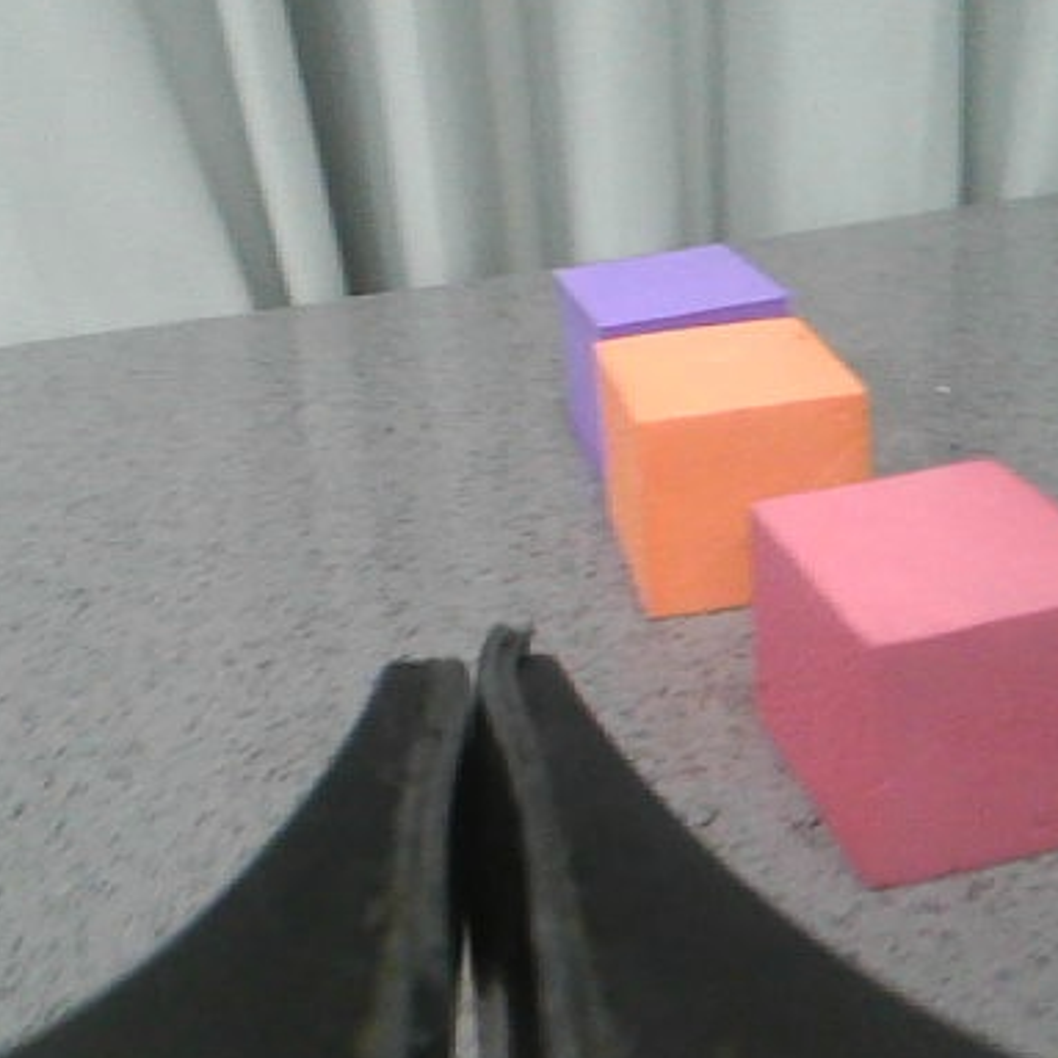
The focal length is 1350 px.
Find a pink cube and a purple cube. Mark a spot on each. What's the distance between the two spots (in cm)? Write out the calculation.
Pink cube: at (957, 645), depth ≈ 24.7 cm
Purple cube: at (700, 285), depth ≈ 43.3 cm
Difference across the image ≈ 8.7 cm
Depth difference = 43.3 - 24.7 = 18.6 cm
Straight-line distance = sqrt(difference across the image^2 + depth difference^2) = sqrt(8.7^2 + 18.6^2) = 20.5 cm
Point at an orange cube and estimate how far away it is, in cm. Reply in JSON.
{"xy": [725, 412], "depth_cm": 34.3}
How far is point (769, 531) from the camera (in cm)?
28.8
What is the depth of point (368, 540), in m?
0.425
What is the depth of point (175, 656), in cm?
37.7
